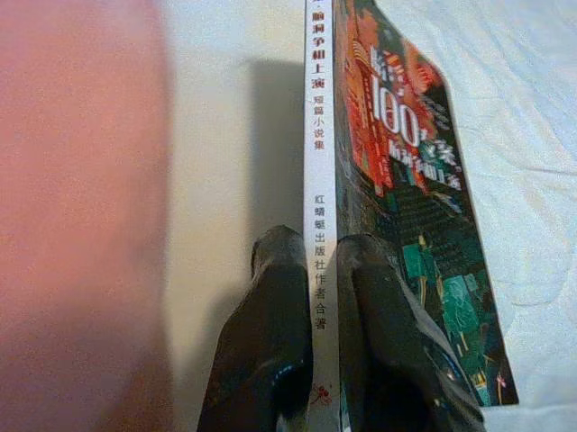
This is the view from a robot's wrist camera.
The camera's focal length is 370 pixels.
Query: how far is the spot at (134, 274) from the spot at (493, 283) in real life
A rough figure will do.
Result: About 190 mm, straight-line.
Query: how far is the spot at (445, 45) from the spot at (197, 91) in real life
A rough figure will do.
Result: About 256 mm, straight-line.
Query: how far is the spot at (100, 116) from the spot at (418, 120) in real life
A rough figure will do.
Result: About 159 mm, straight-line.
